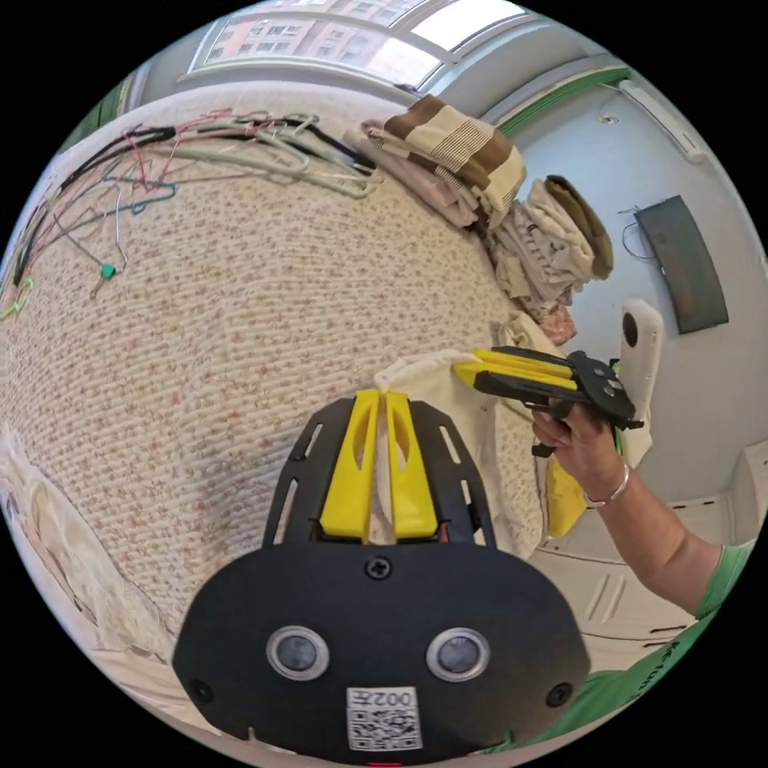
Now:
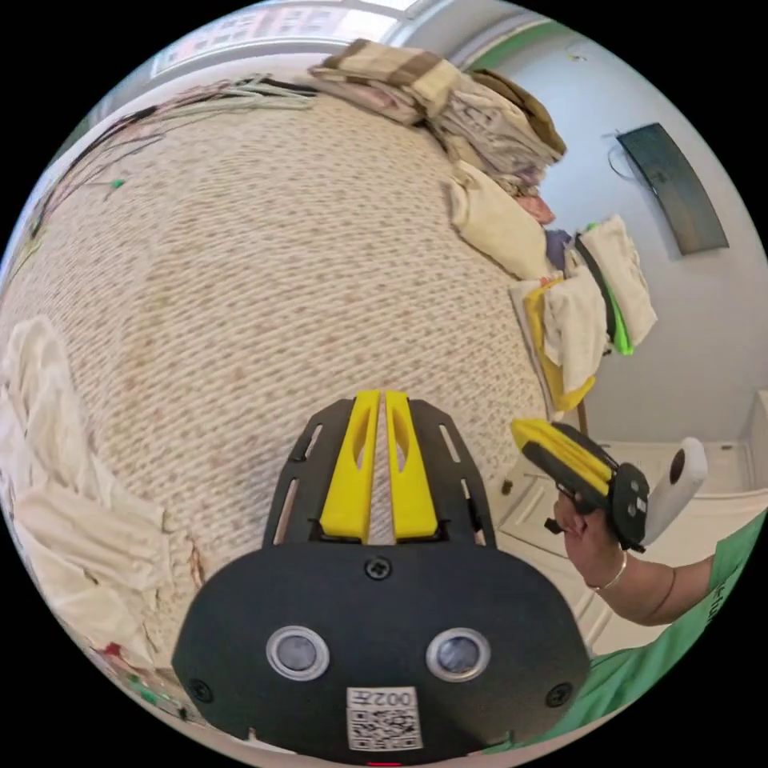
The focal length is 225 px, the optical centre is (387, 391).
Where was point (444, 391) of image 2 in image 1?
hidden
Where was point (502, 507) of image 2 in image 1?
hidden
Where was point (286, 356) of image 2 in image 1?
hidden
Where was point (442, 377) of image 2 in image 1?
hidden
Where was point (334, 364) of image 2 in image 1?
hidden
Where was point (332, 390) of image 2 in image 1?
hidden
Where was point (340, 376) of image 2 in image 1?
hidden
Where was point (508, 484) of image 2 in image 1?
hidden
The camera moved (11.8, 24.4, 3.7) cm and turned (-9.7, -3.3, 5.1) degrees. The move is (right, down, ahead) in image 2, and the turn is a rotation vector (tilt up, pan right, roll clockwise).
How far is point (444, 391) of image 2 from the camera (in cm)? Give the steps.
In image 1: hidden, so can't triangulate
Estimated depth ≈ 34.5 cm
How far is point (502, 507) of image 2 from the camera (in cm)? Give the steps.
In image 1: hidden, so can't triangulate
Estimated depth ≈ 128.6 cm
